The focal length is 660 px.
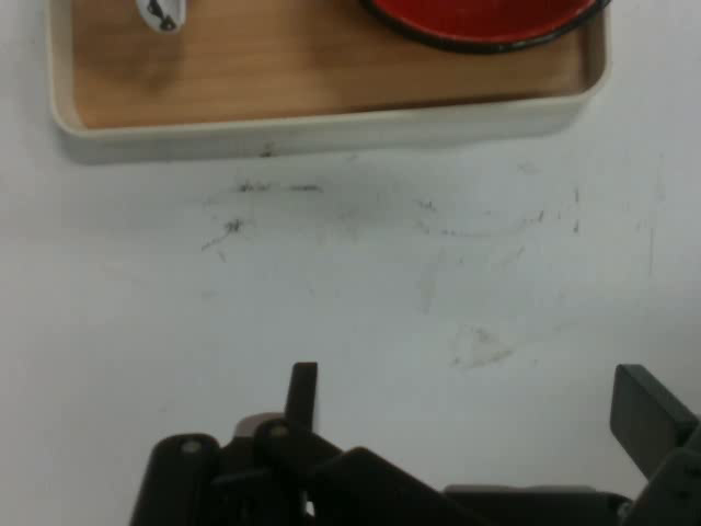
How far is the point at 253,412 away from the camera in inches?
15.08

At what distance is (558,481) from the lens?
0.368 meters

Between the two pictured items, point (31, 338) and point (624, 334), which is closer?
point (624, 334)

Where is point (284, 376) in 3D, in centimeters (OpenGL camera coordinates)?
(-3.9, -6.6, -38.1)

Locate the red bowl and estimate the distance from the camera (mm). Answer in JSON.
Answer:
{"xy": [482, 22], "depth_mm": 353}

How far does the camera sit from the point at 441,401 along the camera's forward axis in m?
0.373

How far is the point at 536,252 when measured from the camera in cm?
36.6

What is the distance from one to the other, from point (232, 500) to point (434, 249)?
26.6 centimetres

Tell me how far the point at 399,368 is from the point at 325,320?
5.0 centimetres

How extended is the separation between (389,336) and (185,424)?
0.129 m

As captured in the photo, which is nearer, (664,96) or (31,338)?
(664,96)

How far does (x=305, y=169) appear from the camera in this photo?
0.377 m

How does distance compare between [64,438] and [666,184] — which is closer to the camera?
[666,184]

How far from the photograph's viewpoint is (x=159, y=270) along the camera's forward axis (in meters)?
0.387

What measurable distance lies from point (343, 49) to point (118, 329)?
206 mm

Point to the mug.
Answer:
(163, 10)

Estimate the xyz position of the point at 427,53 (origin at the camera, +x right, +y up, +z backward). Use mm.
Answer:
(42, 116, -368)

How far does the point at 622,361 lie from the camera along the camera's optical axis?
36.3 centimetres

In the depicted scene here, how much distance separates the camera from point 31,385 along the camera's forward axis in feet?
1.298
